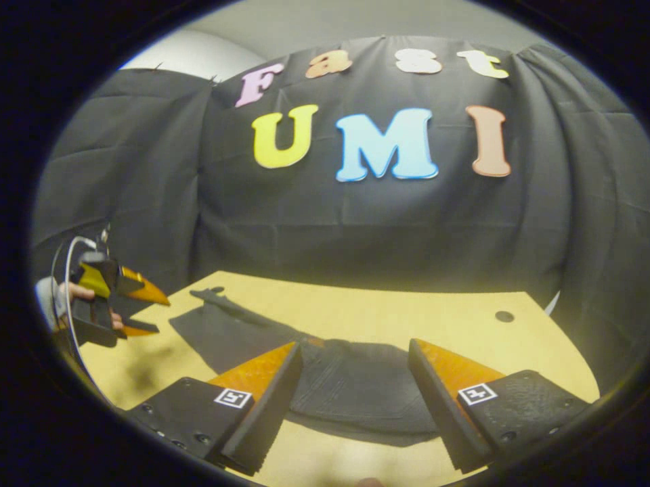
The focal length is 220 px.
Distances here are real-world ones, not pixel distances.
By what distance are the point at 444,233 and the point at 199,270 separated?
1.445m

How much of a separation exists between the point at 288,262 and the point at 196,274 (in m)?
0.791

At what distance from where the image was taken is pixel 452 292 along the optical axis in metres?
0.701

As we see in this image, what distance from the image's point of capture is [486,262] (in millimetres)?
638

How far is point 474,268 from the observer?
0.659m

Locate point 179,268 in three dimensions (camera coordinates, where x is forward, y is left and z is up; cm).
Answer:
(114.3, 92.8, -16.4)

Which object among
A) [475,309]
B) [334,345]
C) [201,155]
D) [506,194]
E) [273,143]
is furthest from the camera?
[201,155]

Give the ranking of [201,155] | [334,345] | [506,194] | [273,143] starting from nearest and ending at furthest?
1. [334,345]
2. [506,194]
3. [273,143]
4. [201,155]

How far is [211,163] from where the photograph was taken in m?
1.121

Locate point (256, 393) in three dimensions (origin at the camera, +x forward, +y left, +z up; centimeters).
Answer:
(7.6, 3.6, -8.0)

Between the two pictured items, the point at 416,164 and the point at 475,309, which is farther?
the point at 416,164

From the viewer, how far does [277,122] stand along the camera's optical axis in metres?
0.900

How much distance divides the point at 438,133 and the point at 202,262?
1.498 metres

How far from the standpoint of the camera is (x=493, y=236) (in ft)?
2.016

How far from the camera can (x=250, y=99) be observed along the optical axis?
3.183 feet

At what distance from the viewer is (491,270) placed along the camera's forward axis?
0.634 meters

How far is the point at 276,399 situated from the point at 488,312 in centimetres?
60.8

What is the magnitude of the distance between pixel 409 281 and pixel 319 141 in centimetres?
73.8

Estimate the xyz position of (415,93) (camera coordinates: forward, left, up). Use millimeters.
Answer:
(616, -330, 699)

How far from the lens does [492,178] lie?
57.8 centimetres

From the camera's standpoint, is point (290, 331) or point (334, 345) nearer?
point (334, 345)

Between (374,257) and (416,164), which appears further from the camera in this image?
(374,257)

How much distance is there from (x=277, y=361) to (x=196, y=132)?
1.671m
